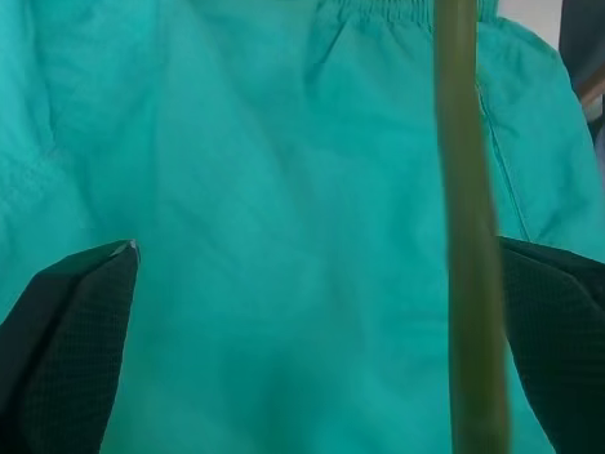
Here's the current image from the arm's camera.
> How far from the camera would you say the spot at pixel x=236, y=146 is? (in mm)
193 millimeters.
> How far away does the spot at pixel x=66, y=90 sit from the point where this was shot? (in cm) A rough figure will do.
19 centimeters.
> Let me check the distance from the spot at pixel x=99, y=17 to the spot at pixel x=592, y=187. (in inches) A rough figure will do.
9 inches.
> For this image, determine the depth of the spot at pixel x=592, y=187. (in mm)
226 millimeters.
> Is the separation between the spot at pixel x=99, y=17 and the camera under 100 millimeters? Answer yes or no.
No.
